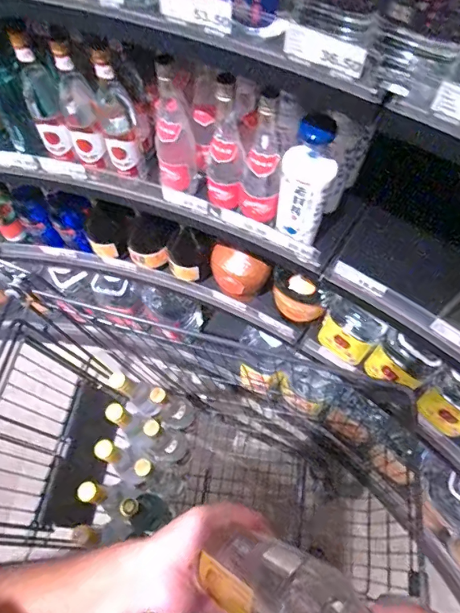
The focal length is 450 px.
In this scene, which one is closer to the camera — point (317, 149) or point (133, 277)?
point (317, 149)

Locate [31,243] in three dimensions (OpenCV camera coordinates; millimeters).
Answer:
(-492, -157, 1104)

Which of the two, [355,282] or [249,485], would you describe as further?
[249,485]

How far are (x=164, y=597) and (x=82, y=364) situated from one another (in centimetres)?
53.3

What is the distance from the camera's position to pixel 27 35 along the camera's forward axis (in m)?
0.645

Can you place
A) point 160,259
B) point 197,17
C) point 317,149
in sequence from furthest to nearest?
point 160,259 → point 317,149 → point 197,17

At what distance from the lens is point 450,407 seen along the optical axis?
87.5 cm

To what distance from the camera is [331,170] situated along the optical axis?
25.34 inches

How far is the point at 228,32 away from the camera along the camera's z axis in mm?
512

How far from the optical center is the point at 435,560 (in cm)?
113.3

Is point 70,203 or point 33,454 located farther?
point 70,203

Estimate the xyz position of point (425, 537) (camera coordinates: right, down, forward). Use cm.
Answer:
(50.0, 59.0, 113.8)

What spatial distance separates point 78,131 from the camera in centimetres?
76.9

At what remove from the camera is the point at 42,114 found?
76.1cm

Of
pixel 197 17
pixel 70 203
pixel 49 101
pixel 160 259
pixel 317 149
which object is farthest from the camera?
pixel 160 259

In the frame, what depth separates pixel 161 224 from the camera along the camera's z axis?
39.02 inches

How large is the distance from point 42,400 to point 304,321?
0.569m

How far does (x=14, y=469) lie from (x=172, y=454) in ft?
1.032

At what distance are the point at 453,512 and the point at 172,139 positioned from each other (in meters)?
1.053

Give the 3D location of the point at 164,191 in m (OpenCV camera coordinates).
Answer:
(-0.119, -0.210, 0.810)

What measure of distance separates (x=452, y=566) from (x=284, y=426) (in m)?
0.535

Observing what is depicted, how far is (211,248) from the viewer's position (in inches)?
39.38

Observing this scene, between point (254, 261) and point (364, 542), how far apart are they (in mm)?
608
